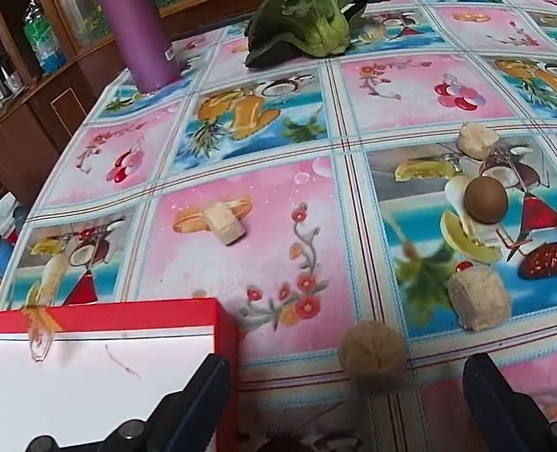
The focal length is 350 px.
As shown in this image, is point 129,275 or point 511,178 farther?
point 129,275

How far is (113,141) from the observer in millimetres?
337

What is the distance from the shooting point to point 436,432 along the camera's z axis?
10.8 cm

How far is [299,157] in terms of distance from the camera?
231mm

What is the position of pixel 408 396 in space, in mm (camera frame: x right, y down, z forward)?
(50, 68, 121)

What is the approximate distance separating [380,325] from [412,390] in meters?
0.03

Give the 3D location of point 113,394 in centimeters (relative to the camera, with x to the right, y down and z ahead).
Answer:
(-8.8, 8.0, 14.9)

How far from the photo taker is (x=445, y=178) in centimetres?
18.9

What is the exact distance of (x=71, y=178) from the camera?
304 millimetres

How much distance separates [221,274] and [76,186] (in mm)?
207

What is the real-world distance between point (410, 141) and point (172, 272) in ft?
0.56

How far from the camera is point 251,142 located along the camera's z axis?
25.8cm

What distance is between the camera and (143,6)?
13.04 inches

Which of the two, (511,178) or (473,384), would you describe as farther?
(511,178)

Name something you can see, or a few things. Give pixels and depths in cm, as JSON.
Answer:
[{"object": "purple bottle", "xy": [132, 11], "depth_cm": 32.7}, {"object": "green leafy vegetable", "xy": [312, 28], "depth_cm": 30.6}]

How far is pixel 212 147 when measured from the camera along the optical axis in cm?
26.9

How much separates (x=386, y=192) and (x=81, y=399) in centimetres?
20.6

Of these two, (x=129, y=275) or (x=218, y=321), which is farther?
(x=129, y=275)
